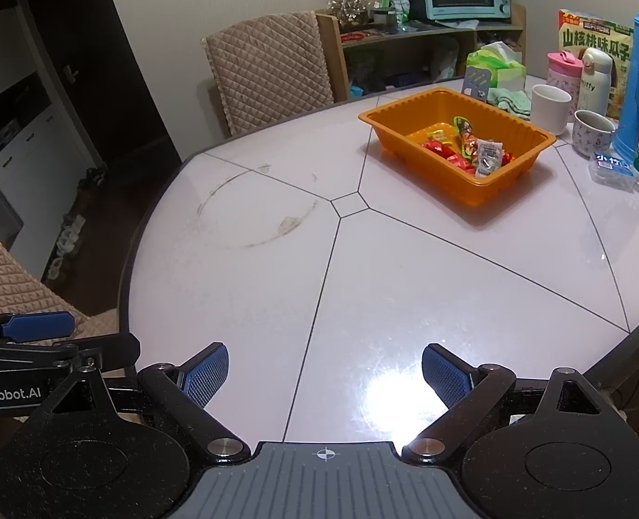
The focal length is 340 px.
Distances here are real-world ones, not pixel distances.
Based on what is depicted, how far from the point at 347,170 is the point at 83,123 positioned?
10.165ft

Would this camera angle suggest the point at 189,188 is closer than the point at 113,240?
Yes

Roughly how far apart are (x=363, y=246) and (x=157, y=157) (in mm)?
2602

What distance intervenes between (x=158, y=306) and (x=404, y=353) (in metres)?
0.34

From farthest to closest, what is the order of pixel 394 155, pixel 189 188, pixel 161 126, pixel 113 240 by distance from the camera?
pixel 161 126 > pixel 113 240 > pixel 189 188 > pixel 394 155

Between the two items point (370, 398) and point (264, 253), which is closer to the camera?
point (370, 398)

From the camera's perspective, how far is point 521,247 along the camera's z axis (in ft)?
1.27

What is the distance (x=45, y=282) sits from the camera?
5.665ft

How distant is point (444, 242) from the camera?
0.42 m

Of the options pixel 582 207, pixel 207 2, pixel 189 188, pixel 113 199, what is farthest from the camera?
pixel 113 199

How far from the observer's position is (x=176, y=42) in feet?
3.81

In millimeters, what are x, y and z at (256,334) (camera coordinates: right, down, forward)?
(-73, 86, 386)

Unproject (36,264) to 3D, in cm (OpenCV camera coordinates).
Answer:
(-184.2, 2.3, 168.8)

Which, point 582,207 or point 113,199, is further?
point 113,199

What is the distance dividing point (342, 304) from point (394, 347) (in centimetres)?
8.2

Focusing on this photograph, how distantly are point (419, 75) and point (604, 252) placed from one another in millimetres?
1357

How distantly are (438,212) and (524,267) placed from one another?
144 millimetres

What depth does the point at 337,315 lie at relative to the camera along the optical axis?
38.2 cm

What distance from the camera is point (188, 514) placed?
0.126 feet

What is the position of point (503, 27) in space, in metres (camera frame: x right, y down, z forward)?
(0.776, -0.992, 1.064)

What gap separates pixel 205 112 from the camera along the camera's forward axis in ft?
4.71

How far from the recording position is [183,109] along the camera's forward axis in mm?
1390

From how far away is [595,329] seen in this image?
29.0 cm
